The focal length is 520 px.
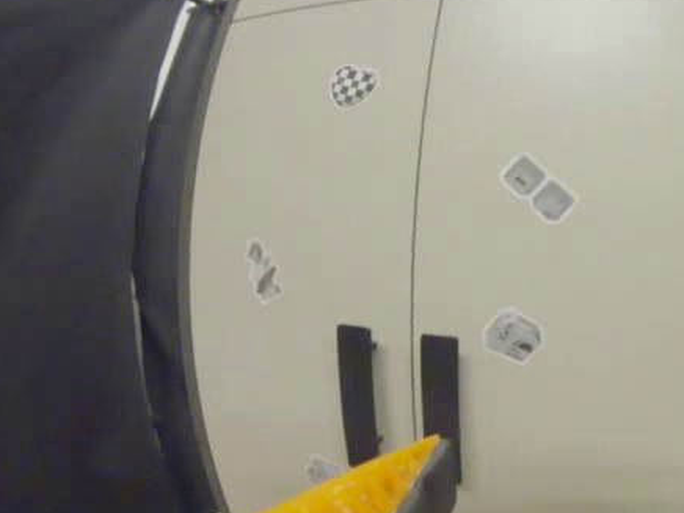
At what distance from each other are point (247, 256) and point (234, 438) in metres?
0.209

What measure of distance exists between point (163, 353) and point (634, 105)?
1.087 metres

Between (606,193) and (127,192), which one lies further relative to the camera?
(127,192)

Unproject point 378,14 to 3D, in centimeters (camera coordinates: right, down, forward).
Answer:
(1.3, -25.3, 44.1)

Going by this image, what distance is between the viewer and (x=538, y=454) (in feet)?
1.202

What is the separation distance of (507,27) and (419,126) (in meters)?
0.121

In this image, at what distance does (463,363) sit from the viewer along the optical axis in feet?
1.287

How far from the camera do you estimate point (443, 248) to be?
1.310 feet

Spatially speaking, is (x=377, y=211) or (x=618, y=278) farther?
(x=377, y=211)

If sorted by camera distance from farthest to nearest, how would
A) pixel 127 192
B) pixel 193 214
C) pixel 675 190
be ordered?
pixel 127 192, pixel 193 214, pixel 675 190

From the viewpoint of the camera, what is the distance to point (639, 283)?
1.072 feet

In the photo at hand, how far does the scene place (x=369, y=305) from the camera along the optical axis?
429mm

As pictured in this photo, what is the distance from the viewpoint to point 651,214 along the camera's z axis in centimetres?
32.3

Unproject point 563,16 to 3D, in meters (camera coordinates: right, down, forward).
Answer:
(0.161, -0.231, 0.359)

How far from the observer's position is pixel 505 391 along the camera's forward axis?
37.7cm

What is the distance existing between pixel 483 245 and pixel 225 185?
26.7 cm

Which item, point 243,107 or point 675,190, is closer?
point 675,190

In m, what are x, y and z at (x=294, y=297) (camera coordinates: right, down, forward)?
(-0.044, 0.039, 0.463)

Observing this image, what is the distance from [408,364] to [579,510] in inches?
8.05

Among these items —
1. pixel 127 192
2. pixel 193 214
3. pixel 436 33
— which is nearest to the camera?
pixel 436 33

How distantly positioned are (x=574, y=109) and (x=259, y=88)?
30.6cm

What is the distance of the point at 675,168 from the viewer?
12.36 inches

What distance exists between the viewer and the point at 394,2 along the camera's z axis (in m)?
0.435
